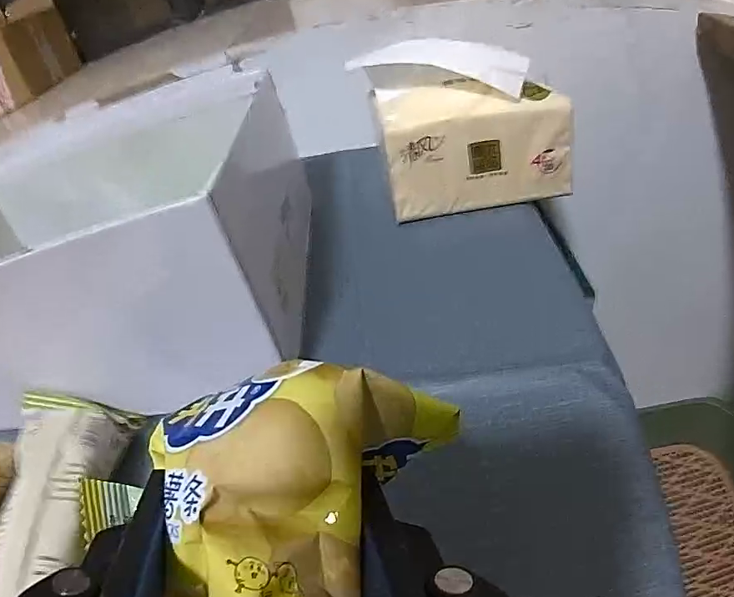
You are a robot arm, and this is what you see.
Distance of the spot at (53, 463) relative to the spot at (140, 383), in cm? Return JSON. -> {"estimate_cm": 6.7}
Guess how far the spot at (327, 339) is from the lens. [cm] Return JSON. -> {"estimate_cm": 28.4}
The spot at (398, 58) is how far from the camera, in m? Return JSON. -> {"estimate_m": 0.317}
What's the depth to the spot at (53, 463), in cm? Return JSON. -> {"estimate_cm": 18.4}
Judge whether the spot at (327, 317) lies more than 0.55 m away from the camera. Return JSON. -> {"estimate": false}
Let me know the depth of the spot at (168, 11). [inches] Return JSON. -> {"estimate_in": 33.1}
